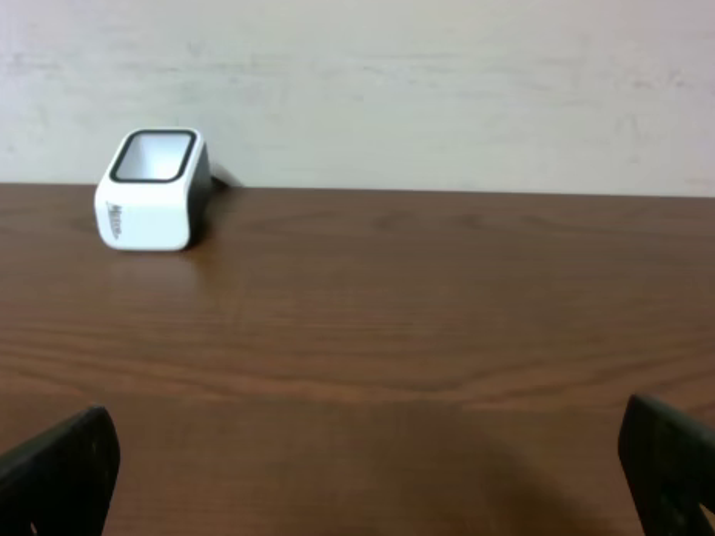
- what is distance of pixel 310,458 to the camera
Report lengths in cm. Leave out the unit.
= 28.0
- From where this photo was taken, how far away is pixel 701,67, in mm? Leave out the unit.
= 514
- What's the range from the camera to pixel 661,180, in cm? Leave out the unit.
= 58.0
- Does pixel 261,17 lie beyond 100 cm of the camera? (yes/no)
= No
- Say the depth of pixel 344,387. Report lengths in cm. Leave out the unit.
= 32.6
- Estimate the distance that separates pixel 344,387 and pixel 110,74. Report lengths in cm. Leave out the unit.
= 45.3
